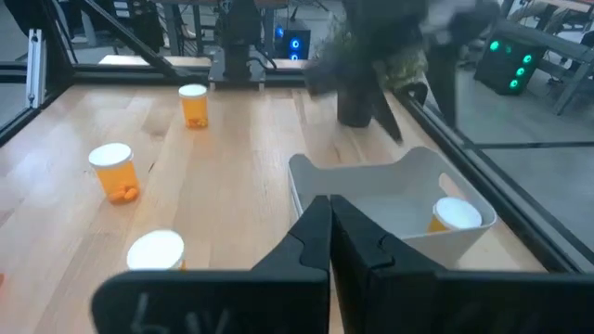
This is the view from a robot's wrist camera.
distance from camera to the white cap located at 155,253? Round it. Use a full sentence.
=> The range from the camera to the white cap located at 155,253 is 25 centimetres.
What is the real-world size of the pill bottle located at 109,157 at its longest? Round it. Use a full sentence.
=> End to end, the pill bottle located at 109,157 spans about 7 centimetres.
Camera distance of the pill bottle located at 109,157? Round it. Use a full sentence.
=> The pill bottle located at 109,157 has a depth from the camera of 35 centimetres.
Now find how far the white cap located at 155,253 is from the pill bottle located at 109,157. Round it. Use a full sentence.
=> In the real scene, the pill bottle located at 109,157 and the white cap located at 155,253 are separated by 16 centimetres, point to point.
